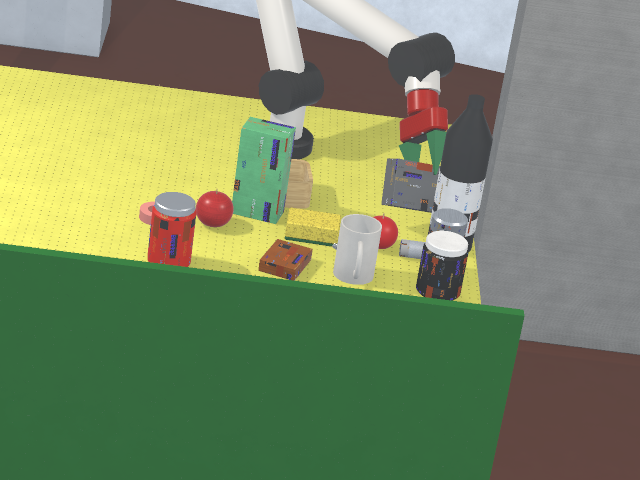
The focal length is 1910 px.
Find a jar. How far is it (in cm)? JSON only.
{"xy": [442, 265], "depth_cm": 343.9}
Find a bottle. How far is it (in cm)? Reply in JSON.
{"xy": [465, 165], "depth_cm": 355.9}
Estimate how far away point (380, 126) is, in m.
4.128
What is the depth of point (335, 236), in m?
3.602
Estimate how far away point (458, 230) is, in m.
3.503
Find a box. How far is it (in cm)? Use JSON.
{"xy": [263, 169], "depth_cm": 361.8}
